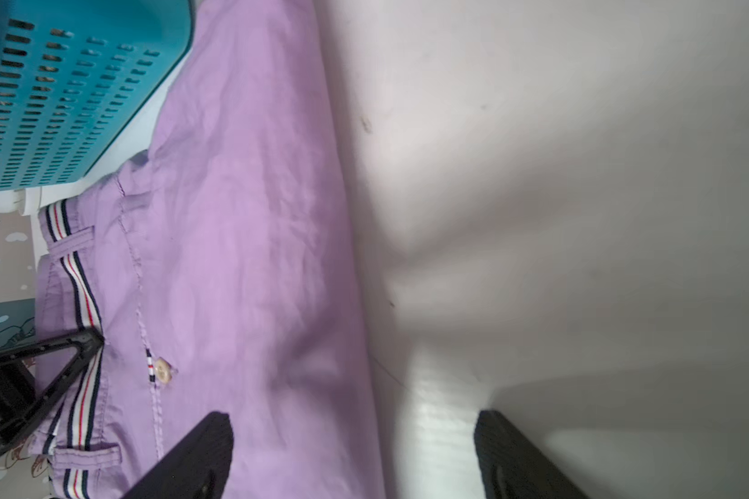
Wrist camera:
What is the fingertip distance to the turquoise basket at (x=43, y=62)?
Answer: The straight-line distance between the gripper tips and the turquoise basket at (x=43, y=62) is 21.8 cm.
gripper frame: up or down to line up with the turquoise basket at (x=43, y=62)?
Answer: For pointing at the turquoise basket at (x=43, y=62), the required vertical shift in the gripper's own frame is up.
